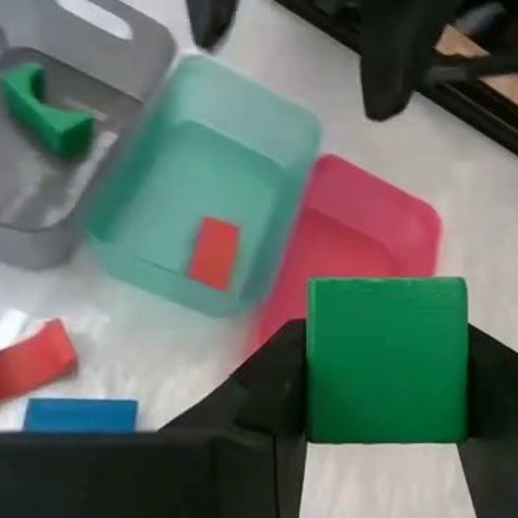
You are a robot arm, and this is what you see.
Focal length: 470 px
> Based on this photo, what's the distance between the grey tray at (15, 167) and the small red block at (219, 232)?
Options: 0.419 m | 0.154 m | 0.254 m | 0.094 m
0.154 m
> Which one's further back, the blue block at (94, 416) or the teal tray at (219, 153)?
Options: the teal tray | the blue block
the teal tray
